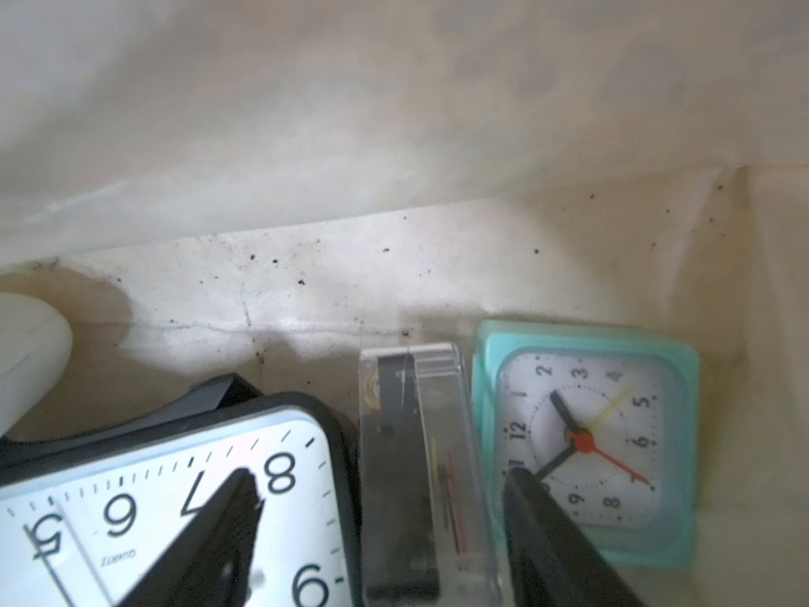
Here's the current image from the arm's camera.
With x increasing to the right across the image, is the x-coordinate of the teal clock seen at (583,395) less than that of the white clock seen at (32,547)?
a) no
b) yes
a)
In OpenGL-style texture coordinates with v = 0 at the bottom of the image, which has the greater v, the teal clock seen at (583,395) or the white clock seen at (32,547)?
a) the teal clock
b) the white clock
a)
To make the white clock seen at (32,547)'s bounding box enclose the teal clock seen at (583,395) as well, do you extend it on the left or right side?
a) left
b) right
b)
